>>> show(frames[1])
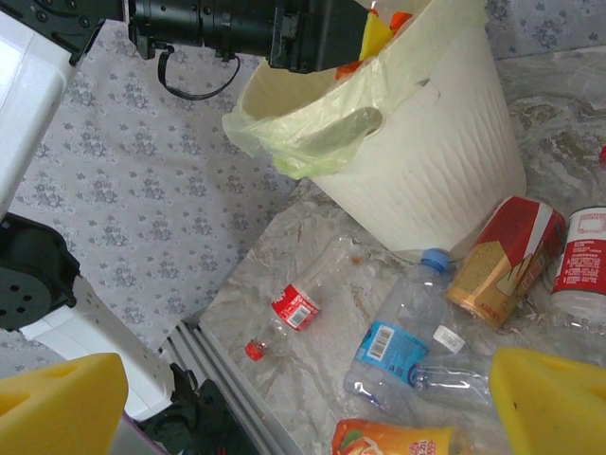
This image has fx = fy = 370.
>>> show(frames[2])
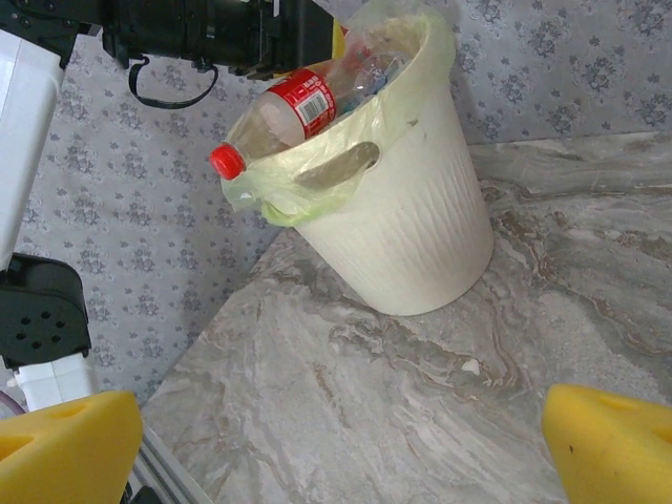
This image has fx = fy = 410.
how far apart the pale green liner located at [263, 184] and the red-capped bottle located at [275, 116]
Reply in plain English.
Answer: Just about 0.067 metres.
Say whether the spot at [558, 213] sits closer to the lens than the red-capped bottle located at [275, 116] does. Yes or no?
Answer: no
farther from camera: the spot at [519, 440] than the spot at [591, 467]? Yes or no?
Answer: yes
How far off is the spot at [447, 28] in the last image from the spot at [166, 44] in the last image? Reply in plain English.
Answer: About 0.265 metres.
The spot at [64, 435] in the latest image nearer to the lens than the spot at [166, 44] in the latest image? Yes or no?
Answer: yes
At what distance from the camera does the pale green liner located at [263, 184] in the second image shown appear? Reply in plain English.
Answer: I'd estimate 0.386 metres.
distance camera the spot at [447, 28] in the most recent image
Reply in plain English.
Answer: About 0.404 metres.
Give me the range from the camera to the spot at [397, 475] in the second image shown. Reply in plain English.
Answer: Looks like 0.430 metres.
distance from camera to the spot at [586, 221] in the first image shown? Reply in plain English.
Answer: Roughly 0.348 metres.
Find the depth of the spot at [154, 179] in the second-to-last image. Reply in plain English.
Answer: 0.725 metres, roughly.
